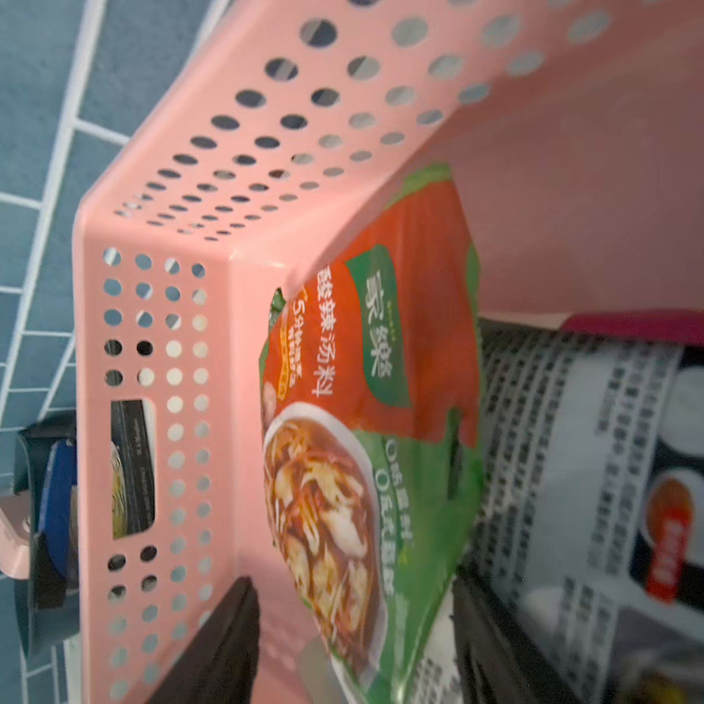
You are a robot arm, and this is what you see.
**Question:** How far ahead of the fingertips, in the direction they point, is the red-and-green condiment packet at x=363, y=426?
**Answer:** 1.2 inches from the fingertips.

**Question:** Left/right offset of the pink basket at x=155, y=256 with respect to the end effector?
**Answer:** Roughly 4.4 inches left for the pink basket at x=155, y=256.

**Question:** What's the left-right and up-down distance between where the gripper is pointing and the red-and-green condiment packet at x=363, y=426?
**Answer:** Jog 0.2 inches right and 0.9 inches up.

